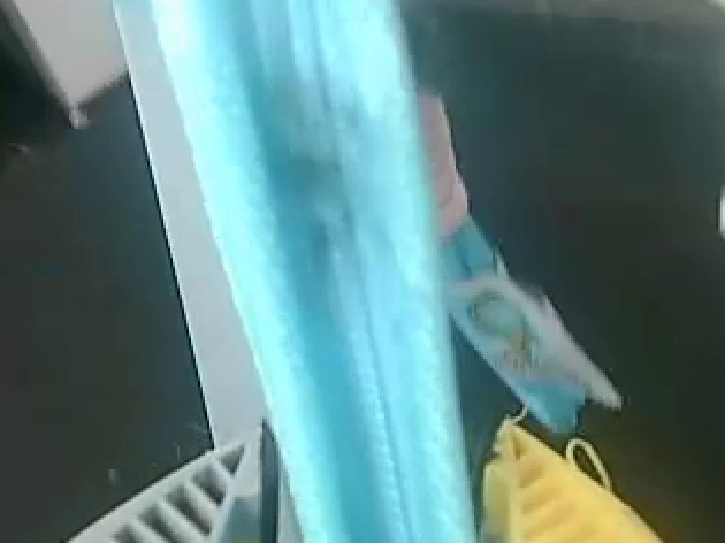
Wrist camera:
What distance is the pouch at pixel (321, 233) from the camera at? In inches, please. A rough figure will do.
5 in
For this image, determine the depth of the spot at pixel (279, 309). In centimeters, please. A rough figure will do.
12 cm
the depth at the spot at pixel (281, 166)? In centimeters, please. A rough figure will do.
13 cm
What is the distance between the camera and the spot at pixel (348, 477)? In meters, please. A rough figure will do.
0.12 m
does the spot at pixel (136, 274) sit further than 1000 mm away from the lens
No
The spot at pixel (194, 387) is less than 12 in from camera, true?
No
